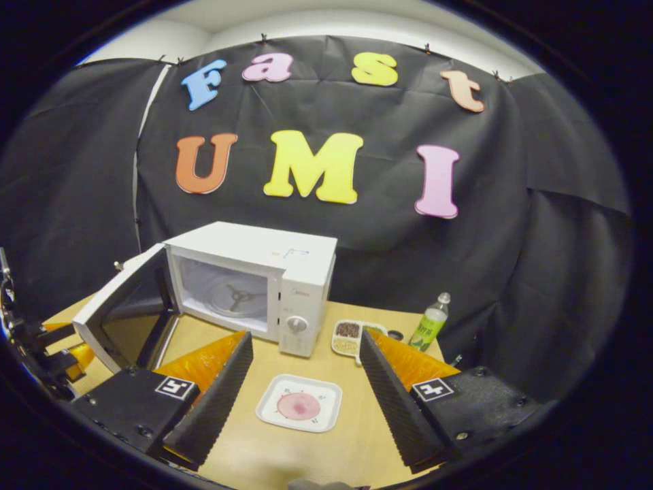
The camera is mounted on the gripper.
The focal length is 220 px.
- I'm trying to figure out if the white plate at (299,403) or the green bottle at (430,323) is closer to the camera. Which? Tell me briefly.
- The white plate sits closer.
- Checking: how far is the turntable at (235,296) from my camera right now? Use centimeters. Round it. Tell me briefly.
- 61 cm from the camera.
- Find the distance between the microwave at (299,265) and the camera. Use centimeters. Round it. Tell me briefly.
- Estimated at 45 cm.
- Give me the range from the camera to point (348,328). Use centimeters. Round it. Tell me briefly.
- 59 cm, roughly.
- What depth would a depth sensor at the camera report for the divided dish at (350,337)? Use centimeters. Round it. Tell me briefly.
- About 55 cm from the camera.
